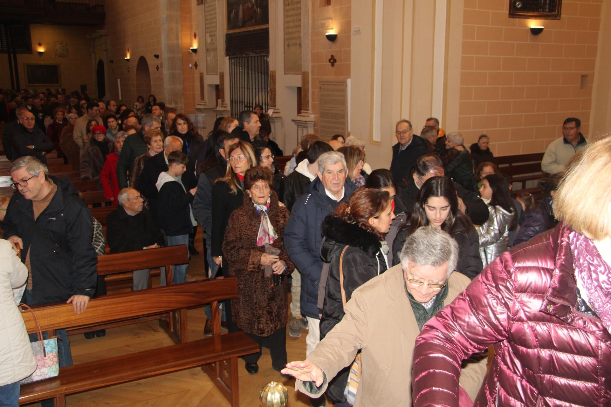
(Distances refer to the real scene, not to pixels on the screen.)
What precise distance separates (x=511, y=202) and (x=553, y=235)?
3063 millimetres

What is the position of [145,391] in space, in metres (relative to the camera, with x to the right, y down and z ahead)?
(-1.19, 1.41, 3.78)

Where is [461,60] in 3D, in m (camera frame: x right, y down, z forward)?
(2.45, -2.26, 7.94)

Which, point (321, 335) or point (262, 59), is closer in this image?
point (321, 335)

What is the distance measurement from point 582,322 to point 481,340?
241 millimetres

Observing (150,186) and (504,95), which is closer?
(150,186)

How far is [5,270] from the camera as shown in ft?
8.44

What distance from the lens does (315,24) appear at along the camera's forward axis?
9.98m

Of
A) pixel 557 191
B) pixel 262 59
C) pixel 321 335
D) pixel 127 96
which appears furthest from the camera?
pixel 127 96

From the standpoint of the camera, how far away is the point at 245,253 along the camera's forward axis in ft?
11.9

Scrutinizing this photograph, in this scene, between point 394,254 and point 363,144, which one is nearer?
point 394,254

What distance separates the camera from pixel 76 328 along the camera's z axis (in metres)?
4.23

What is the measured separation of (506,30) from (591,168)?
8009mm

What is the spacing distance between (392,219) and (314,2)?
26.6 ft

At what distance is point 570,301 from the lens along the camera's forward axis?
46.6 inches

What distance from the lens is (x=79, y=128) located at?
31.6 feet

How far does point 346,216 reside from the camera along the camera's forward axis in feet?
9.09

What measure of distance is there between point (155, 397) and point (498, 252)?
2.92 meters

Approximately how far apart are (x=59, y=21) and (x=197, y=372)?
23935 millimetres

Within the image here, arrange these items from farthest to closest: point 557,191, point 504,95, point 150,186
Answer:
1. point 504,95
2. point 150,186
3. point 557,191

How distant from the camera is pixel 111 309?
132 inches

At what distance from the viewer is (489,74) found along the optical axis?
8237 millimetres

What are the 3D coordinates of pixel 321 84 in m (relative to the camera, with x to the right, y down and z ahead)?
(0.31, -2.36, 10.03)
